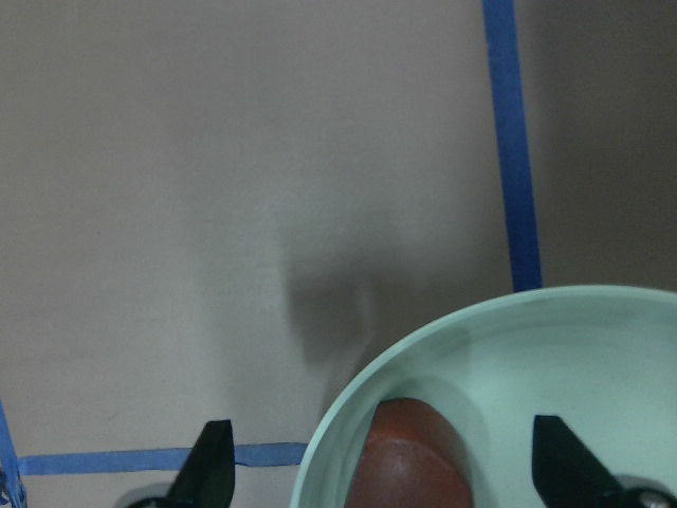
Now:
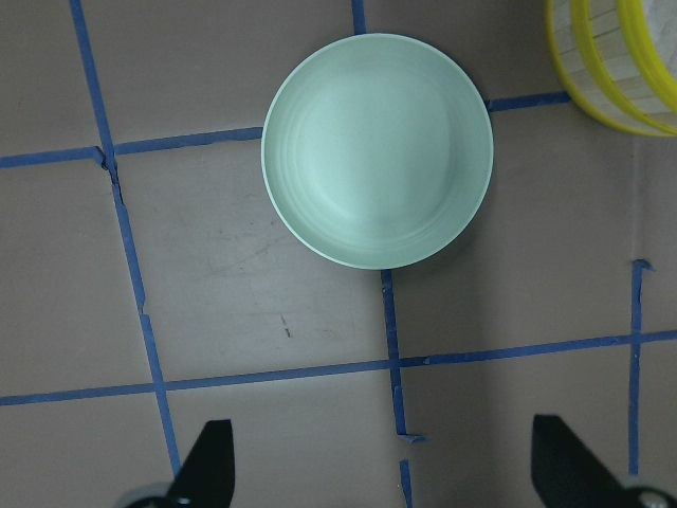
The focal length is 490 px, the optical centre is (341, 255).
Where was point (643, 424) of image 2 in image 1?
out of view
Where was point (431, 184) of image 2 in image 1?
out of view
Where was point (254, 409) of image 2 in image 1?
out of view
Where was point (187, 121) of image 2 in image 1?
[147, 424]
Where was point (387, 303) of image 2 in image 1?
out of view
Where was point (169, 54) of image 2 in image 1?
[109, 297]
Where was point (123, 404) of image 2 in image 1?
out of view
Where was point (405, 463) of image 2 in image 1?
out of view
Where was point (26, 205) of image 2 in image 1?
out of view
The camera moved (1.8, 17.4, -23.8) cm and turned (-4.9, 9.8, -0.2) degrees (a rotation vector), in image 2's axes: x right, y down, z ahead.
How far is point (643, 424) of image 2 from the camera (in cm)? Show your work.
Same point in image 1: out of view, so can't triangulate
Estimated depth ≈ 50.6 cm
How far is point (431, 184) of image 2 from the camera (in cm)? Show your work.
Same point in image 1: out of view, so can't triangulate
Estimated depth ≈ 44.3 cm
